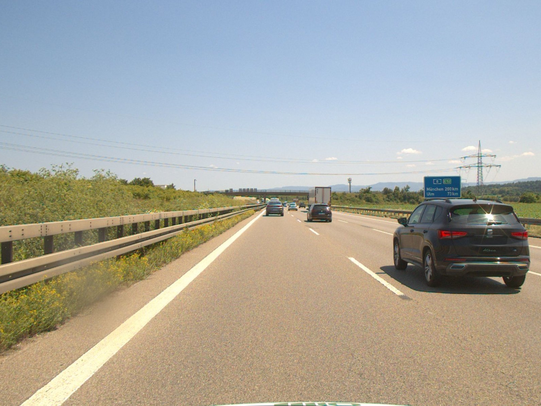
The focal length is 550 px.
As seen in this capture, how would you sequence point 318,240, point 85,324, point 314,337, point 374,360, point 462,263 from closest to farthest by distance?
point 374,360 → point 314,337 → point 85,324 → point 462,263 → point 318,240

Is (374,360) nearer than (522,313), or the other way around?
(374,360)

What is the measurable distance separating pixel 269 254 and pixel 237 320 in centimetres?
854

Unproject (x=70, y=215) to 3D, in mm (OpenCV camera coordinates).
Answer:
(-3464, 207, 9573)

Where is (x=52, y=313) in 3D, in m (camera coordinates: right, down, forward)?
(-2.52, 1.22, 6.42)

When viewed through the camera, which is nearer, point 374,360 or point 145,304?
point 374,360

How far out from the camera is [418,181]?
52.3 m

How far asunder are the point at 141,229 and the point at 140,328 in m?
8.09

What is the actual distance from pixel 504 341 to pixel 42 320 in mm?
5152

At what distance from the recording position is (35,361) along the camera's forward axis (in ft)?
17.1

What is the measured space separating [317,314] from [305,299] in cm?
123

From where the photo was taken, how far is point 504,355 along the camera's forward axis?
17.7 feet

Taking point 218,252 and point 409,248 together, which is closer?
point 409,248

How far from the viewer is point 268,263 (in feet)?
45.0

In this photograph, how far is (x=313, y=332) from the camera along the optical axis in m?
6.35

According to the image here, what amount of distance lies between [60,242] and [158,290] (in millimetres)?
1867

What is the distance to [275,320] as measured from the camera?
7.13m

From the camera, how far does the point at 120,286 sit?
9.64 meters

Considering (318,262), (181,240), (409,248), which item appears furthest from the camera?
(181,240)

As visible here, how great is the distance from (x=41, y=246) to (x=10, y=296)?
12.4ft

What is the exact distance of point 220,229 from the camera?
26044mm

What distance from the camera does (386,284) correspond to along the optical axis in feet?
33.6

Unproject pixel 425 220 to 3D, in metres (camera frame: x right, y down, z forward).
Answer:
(3.08, 0.32, 10.72)
